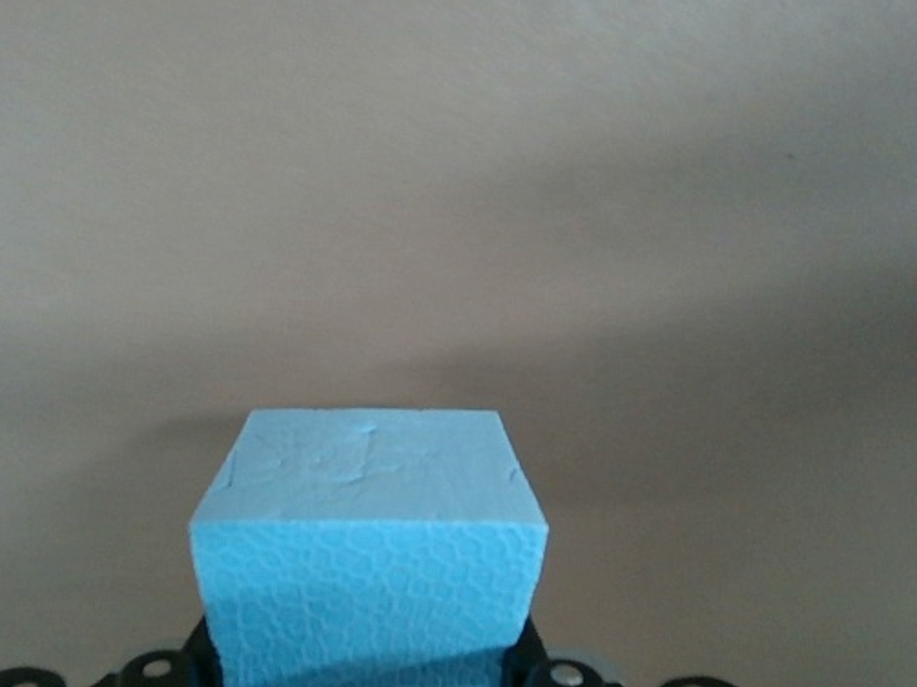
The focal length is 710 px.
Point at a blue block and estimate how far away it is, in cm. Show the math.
Position in the image: (369, 543)
Edges: (205, 604), (529, 604)
Size in pixels = 529 - 205 = 324 px
Real size ≈ 5.8 cm
Depth = focal length * real size / size in pixels = 710 * 5.8 / 324 = 12.7 cm
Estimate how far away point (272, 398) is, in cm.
21.4
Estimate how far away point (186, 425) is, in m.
0.21
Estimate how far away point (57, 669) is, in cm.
22.6
